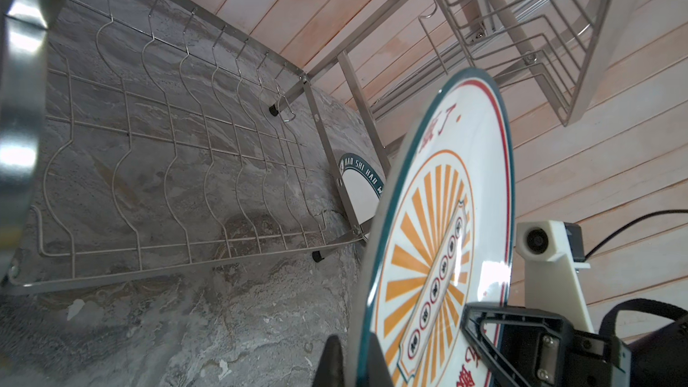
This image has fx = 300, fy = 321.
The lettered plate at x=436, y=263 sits 77 mm from the gripper's fingertips.
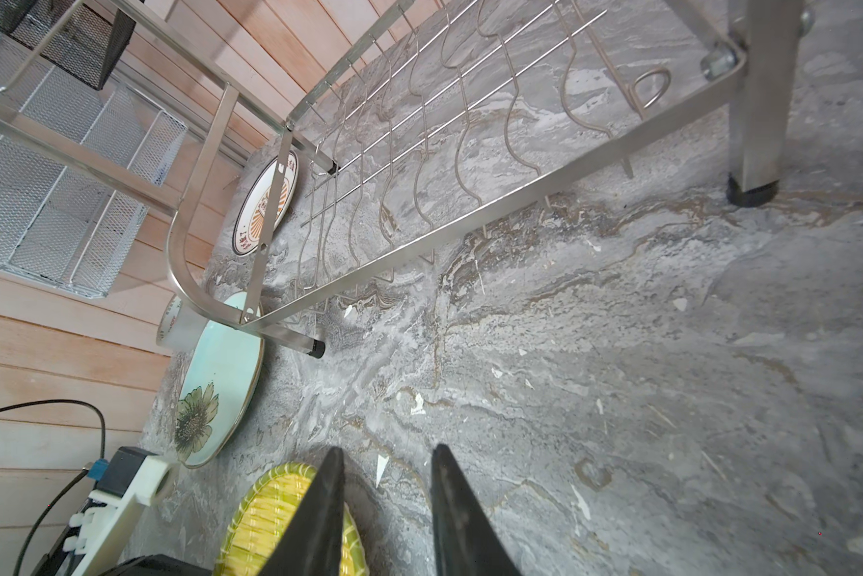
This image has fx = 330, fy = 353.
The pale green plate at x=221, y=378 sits 404 mm from the gripper's fingertips.
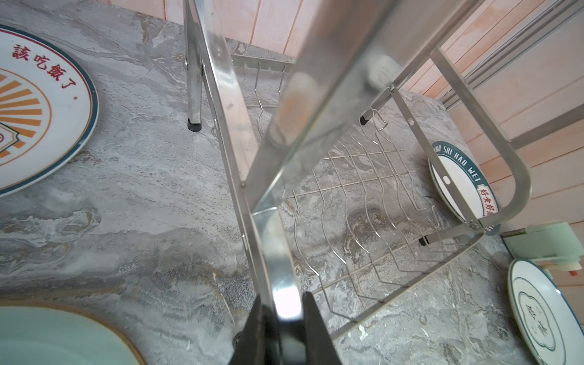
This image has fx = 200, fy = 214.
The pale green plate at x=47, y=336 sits 164 mm from the gripper's fingertips.
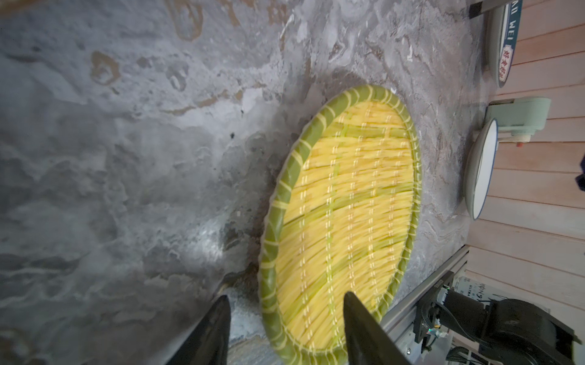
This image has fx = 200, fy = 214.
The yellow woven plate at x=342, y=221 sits 72 mm from the gripper's fingertips.
